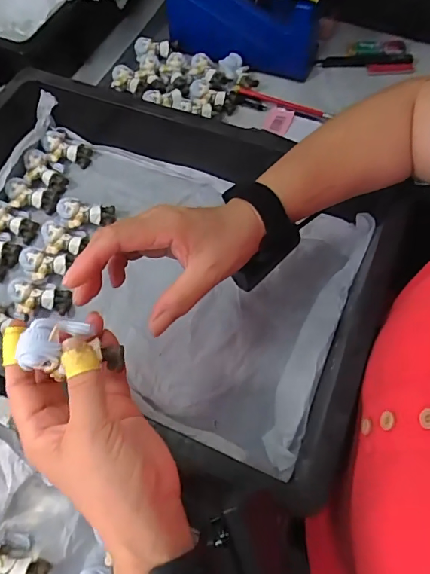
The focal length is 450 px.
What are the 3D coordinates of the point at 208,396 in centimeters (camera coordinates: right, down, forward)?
(-0.6, 10.0, 41.5)

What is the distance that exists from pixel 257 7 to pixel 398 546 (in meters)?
0.524

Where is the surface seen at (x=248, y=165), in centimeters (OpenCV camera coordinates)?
(3.5, -12.8, 46.5)

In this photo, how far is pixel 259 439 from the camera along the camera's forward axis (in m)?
0.401

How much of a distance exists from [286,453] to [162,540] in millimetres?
159

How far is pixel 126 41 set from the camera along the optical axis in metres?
0.623

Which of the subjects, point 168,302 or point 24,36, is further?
point 24,36

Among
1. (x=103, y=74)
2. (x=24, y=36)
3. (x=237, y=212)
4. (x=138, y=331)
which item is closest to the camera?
(x=237, y=212)

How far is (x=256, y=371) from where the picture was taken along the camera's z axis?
0.427m

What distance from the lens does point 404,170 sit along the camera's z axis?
0.373m

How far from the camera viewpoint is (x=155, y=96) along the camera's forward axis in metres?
0.551

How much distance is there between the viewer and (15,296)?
451 mm

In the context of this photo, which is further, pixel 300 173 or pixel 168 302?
pixel 300 173

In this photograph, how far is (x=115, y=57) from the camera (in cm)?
61.6

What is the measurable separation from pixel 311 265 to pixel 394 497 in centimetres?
25.5

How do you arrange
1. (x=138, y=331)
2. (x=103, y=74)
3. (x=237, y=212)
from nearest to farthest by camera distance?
(x=237, y=212)
(x=138, y=331)
(x=103, y=74)

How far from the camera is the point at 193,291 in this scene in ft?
0.997

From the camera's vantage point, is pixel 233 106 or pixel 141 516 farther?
pixel 233 106

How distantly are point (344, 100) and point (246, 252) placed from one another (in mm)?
351

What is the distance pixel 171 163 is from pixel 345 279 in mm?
235

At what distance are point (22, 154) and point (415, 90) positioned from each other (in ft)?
1.342

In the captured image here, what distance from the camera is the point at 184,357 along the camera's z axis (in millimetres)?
437

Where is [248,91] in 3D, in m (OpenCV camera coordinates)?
(0.042, -0.244, 0.551)
